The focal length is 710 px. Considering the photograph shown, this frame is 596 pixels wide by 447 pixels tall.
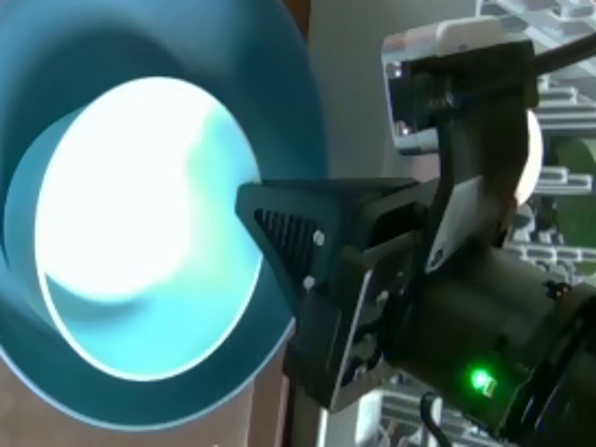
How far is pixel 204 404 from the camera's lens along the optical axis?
0.310 m

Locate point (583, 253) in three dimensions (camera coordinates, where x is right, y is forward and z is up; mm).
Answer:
(220, 586, -25)

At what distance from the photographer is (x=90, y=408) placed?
269 millimetres

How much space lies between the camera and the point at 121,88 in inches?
10.95

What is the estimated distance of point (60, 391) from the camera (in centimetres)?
26.2

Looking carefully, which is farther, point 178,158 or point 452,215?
point 178,158

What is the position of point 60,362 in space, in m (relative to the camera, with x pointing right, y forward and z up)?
(-0.098, 0.281, -0.057)

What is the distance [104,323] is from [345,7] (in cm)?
22.8

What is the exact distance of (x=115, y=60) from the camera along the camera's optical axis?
318 millimetres

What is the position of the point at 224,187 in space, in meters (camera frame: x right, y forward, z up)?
(-0.035, 0.333, 0.016)

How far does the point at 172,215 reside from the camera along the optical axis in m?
0.331

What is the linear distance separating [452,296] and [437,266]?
1.2cm

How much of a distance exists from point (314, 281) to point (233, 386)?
9.6 centimetres

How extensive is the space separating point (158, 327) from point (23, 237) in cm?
8.0

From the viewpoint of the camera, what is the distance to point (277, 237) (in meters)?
0.277

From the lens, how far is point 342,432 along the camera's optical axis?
1.325 feet

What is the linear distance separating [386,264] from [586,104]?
0.539 m

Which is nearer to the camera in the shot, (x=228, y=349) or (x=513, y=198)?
(x=513, y=198)

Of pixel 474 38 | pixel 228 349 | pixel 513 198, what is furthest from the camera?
pixel 228 349

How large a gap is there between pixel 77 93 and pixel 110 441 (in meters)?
0.164

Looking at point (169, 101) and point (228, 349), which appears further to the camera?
point (228, 349)

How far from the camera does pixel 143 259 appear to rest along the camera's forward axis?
32.3 centimetres

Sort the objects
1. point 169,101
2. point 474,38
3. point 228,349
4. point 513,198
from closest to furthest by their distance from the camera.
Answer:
point 474,38 < point 513,198 < point 169,101 < point 228,349
